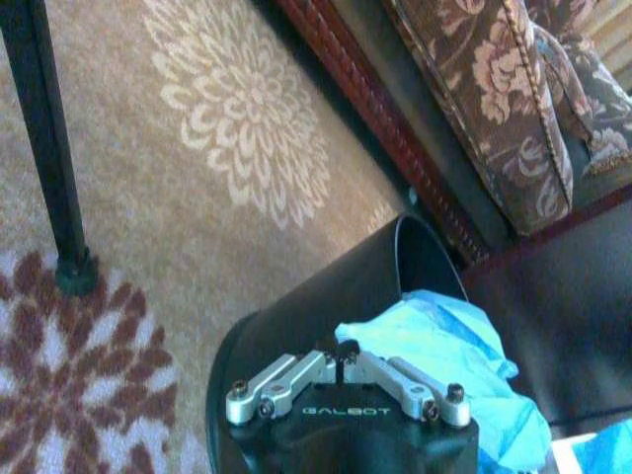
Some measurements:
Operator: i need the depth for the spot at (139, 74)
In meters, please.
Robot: approx. 0.450 meters
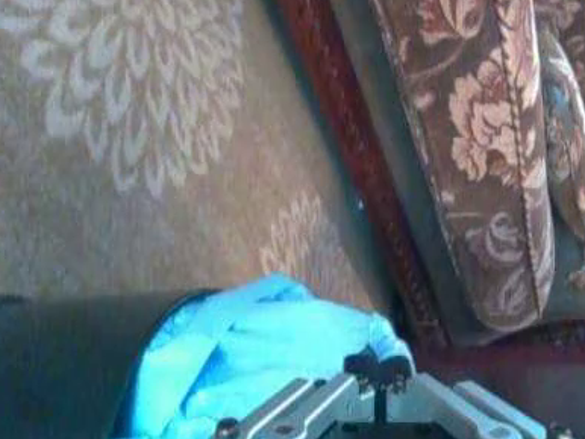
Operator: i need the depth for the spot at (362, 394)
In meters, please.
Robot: approx. 0.166 meters
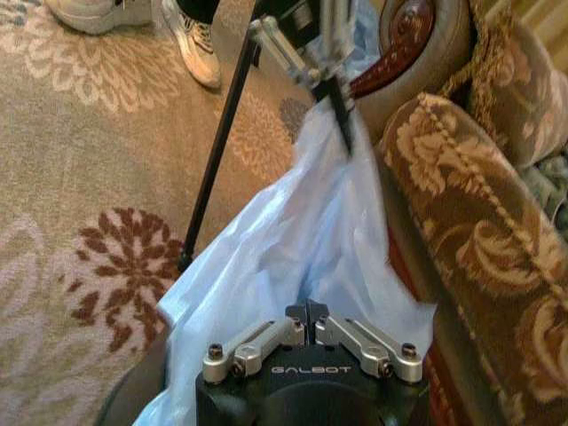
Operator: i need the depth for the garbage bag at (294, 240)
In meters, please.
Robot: approx. 0.207 meters
